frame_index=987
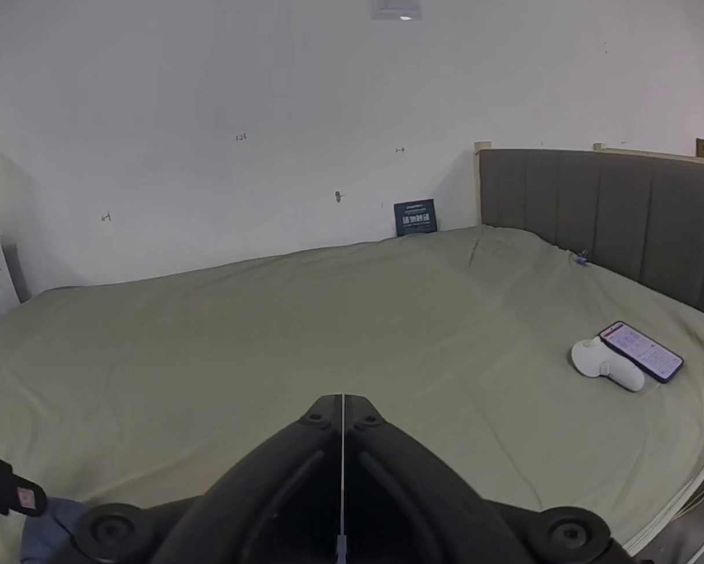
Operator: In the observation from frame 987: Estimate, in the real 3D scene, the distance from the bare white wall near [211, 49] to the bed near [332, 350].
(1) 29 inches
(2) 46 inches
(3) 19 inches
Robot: (2) 46 inches
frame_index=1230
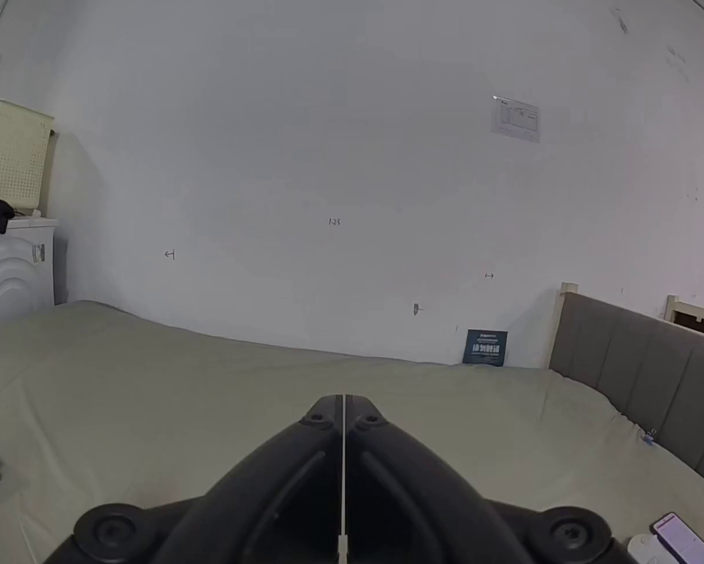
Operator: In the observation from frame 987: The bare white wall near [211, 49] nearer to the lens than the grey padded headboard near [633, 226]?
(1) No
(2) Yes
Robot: (1) No
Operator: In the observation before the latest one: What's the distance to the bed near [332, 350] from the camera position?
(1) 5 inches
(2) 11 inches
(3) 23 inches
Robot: (3) 23 inches
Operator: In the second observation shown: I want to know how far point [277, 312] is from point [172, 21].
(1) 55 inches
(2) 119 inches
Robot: (1) 55 inches
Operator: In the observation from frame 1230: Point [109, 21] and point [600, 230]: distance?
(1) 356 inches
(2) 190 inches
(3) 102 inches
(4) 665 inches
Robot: (3) 102 inches
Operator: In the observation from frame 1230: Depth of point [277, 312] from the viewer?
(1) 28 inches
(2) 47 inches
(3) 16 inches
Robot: (2) 47 inches
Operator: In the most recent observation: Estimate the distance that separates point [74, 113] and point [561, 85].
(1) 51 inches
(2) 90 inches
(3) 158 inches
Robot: (2) 90 inches
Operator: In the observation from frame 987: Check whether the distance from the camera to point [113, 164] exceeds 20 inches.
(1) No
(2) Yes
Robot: (2) Yes
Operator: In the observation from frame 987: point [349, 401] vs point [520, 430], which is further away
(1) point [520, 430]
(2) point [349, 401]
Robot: (1) point [520, 430]
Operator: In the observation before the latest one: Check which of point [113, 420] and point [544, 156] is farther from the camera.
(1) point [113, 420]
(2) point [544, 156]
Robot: (2) point [544, 156]
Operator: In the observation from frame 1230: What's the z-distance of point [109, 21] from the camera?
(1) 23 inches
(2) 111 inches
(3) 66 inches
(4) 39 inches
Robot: (4) 39 inches
